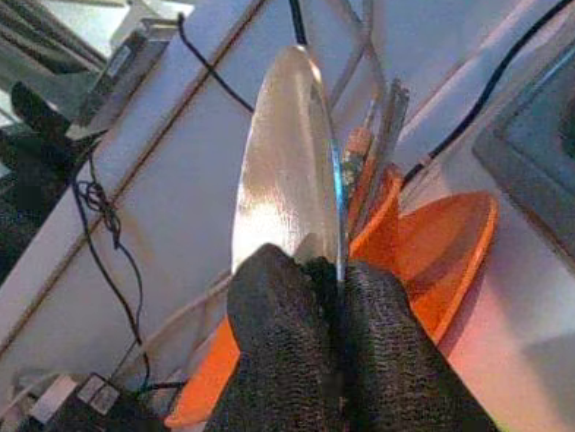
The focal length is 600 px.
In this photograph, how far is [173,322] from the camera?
0.587m

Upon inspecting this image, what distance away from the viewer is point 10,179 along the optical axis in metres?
0.638

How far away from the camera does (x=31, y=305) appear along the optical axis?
0.607 metres

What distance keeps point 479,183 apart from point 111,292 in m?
0.377

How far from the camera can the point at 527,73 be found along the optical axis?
1.492 ft

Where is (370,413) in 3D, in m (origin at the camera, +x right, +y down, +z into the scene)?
(0.009, 0.022, 0.064)

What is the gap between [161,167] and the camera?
1.778ft

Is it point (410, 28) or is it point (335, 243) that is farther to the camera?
point (410, 28)

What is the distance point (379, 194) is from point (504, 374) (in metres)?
0.143

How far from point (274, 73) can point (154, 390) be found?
509 millimetres

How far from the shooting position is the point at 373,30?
487mm

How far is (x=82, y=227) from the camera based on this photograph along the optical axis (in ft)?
1.840

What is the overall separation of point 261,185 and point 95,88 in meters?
0.360

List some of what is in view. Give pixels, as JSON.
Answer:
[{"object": "metal spoon", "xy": [290, 154]}]

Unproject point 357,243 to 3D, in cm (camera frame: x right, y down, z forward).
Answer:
(3.2, 1.3, 27.0)

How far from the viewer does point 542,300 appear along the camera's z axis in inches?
9.14

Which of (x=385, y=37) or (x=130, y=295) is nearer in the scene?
(x=385, y=37)
